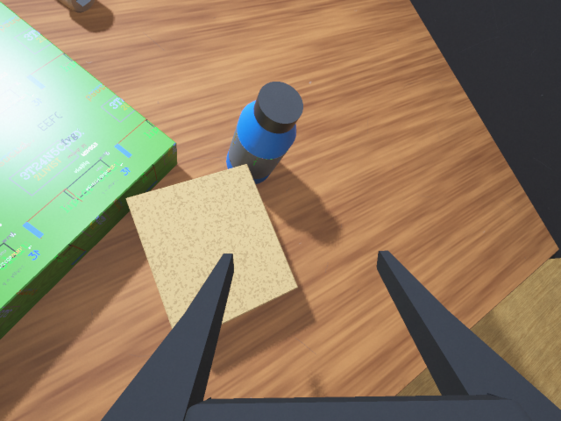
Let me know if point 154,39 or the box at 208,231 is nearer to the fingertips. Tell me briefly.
The closer one is the box at 208,231.

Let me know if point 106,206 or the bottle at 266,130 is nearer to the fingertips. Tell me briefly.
The closer one is the bottle at 266,130.

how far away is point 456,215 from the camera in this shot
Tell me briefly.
34.2 cm.

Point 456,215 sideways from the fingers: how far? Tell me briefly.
Looks like 18.6 cm to the right.

